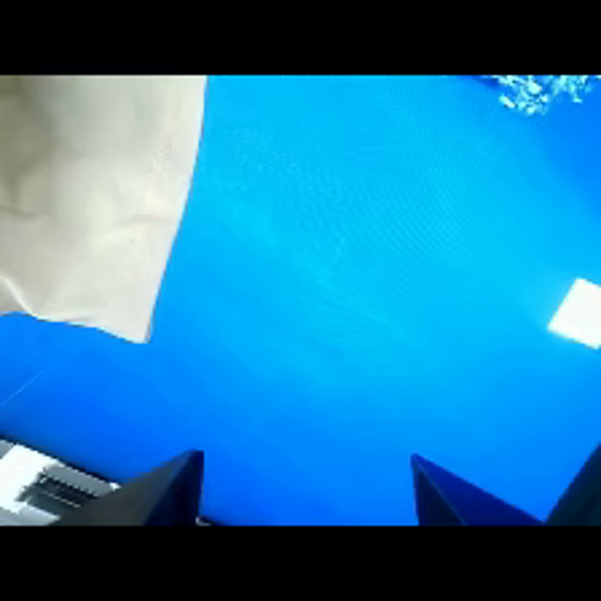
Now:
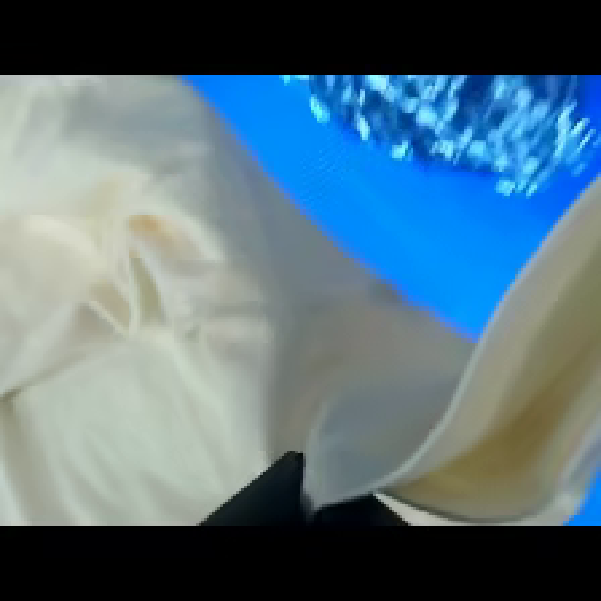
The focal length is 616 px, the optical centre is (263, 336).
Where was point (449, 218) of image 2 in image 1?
[454, 122]
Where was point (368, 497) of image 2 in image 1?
on the gripper
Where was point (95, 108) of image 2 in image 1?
out of view
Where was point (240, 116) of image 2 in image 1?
out of view
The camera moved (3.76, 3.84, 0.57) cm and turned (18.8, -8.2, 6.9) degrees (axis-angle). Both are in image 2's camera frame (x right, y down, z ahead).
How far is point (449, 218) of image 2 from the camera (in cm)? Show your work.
In image 1: (454, 122)
Lens distortion: small
Corrected for the turn = (454, 122) rotated by (-18.8, 8.2, -6.9) degrees = (525, 301)
Shift in y = 301 - 218 = 83 px
Pixels from centre = 301 - 336 = -35 px
Depth = (focal length * move down - pixels from centre * move ahead) / shift = (616 * 3.84 - (-35) * 0.57) / 83 = (2365.44 - (-19.95)) / 83 = 2385.39 / 83 = 28.7 cm
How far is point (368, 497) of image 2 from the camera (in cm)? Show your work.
In image 1: it moves with the camera, so can't triangulate
Depth ~ 12.9 cm
